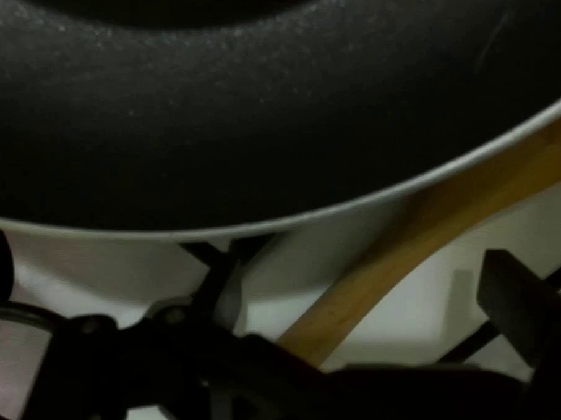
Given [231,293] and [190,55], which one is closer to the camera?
[190,55]

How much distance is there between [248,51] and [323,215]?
55 millimetres

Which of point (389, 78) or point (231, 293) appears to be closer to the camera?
point (389, 78)

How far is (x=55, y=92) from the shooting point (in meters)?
0.113

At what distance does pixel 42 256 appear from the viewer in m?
0.197

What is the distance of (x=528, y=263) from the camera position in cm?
19.5

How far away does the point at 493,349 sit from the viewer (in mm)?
212

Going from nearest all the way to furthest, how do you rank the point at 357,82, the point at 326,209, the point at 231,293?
the point at 326,209 < the point at 357,82 < the point at 231,293

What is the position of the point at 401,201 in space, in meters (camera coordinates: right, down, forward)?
(0.048, -0.003, 0.179)

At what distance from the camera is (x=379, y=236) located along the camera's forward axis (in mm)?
184

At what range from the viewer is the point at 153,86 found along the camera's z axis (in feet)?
0.384

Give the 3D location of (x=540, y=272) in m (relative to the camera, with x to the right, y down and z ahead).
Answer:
(0.111, 0.027, 0.197)

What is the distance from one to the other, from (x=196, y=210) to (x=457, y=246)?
132 millimetres

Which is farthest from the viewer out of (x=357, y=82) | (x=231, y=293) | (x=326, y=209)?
(x=231, y=293)

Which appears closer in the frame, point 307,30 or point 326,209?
point 326,209

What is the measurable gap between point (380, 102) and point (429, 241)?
8.5 centimetres

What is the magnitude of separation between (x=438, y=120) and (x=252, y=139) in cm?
4.2

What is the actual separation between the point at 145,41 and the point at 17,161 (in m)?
0.045

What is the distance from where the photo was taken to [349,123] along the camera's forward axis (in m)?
0.106

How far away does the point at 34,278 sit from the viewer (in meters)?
0.201

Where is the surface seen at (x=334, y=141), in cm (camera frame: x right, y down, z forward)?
(1.2, -1.6, 10.4)

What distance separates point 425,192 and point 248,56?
0.090 meters

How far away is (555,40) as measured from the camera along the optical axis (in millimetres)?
96
